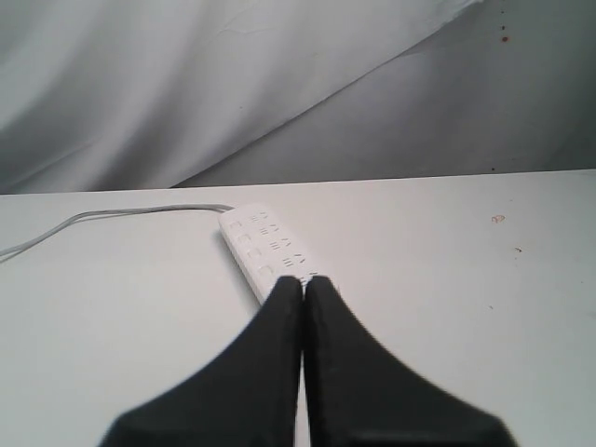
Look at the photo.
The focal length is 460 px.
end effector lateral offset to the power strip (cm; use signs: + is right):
-3.1
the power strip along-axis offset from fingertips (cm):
35.7
